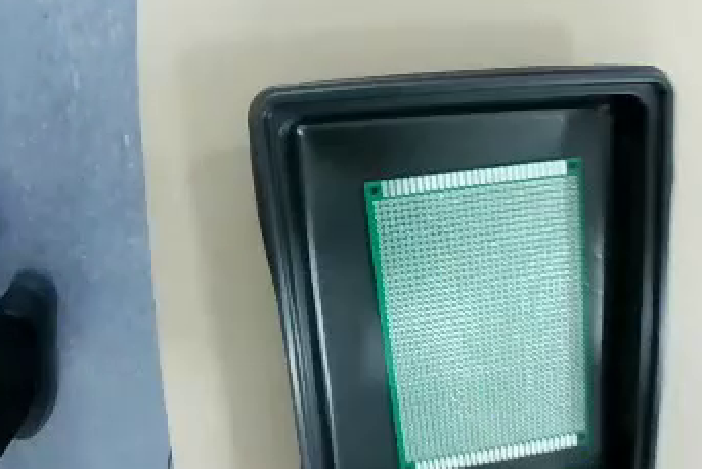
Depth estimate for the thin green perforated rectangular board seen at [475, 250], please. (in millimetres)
I'd say 266 millimetres.

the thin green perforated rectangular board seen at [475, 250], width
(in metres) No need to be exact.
roughly 0.08 metres

